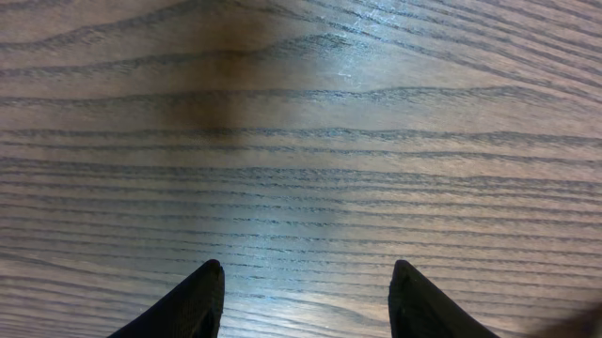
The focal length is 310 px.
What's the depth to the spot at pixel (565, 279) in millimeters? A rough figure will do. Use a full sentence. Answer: The distance between the lens and the spot at pixel (565, 279) is 164 mm.
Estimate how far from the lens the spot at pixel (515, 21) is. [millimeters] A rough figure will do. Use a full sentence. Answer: Measured from the camera, the spot at pixel (515, 21) is 116 mm away.
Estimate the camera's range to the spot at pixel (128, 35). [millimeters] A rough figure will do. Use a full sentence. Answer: The spot at pixel (128, 35) is at a depth of 108 mm.
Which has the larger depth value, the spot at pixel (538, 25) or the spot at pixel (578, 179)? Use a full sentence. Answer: Of the pair the spot at pixel (538, 25) and the spot at pixel (578, 179), the one farther out is the spot at pixel (578, 179).
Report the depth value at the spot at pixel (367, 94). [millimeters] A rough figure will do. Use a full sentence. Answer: The scene depth at the spot at pixel (367, 94) is 122 mm.
